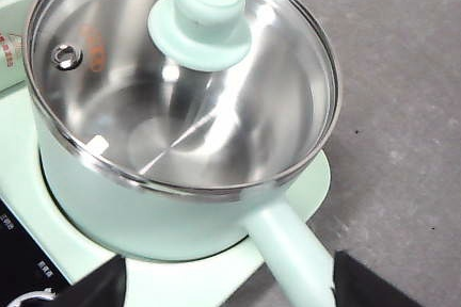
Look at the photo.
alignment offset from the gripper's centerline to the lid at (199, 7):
Left: 1 centimetre, up: 6 centimetres
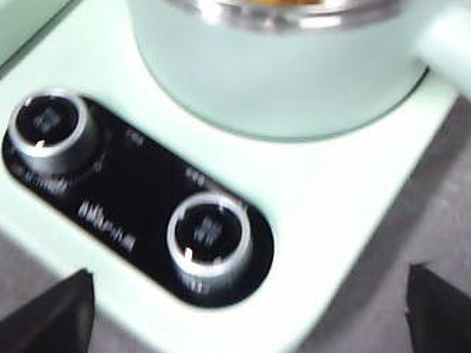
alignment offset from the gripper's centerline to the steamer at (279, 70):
Right: 1 centimetre, up: 1 centimetre
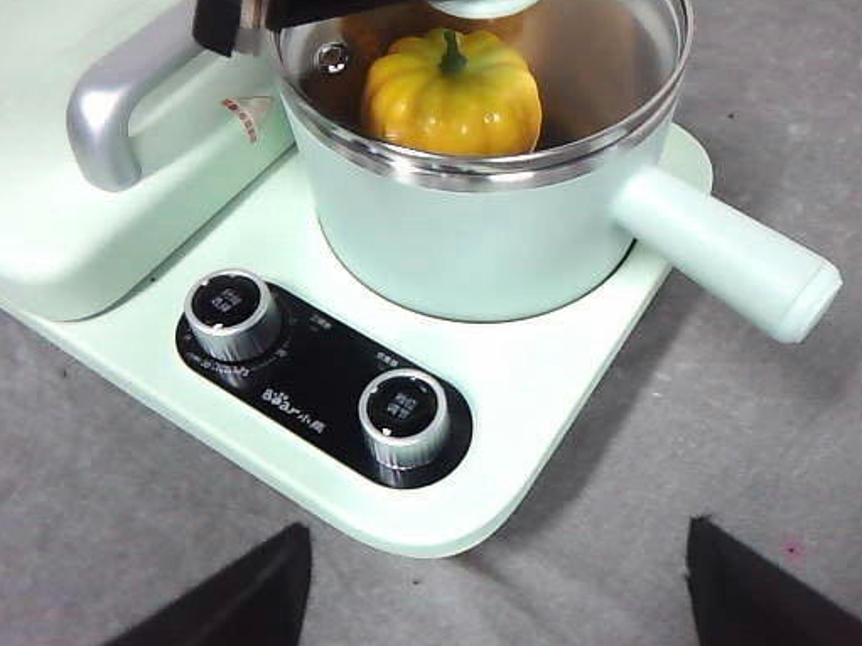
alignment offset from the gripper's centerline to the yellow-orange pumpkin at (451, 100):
Left: 2 centimetres, up: 6 centimetres
